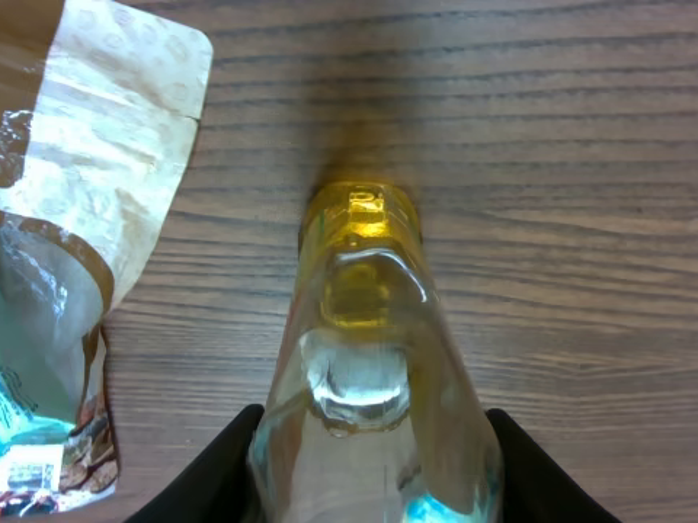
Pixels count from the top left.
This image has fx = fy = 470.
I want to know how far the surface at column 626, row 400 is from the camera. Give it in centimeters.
About 21.7 cm
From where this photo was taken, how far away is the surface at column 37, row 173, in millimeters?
About 156 mm
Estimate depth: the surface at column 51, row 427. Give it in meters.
About 0.169 m
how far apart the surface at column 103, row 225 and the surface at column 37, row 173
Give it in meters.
About 0.025 m
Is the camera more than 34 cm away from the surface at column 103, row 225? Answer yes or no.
No
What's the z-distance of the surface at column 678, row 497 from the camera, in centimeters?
About 24.6 cm
